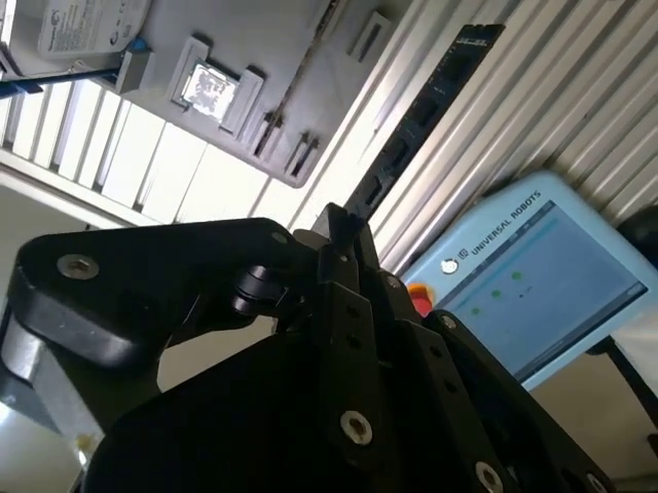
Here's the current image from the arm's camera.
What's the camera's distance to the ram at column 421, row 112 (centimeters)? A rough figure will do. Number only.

14

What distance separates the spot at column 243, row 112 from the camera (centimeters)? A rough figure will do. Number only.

34

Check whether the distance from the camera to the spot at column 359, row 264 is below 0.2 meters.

yes

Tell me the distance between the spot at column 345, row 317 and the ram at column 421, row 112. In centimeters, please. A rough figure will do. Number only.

8

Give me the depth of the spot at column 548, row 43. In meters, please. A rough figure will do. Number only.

0.33

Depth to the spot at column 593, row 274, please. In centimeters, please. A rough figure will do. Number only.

40

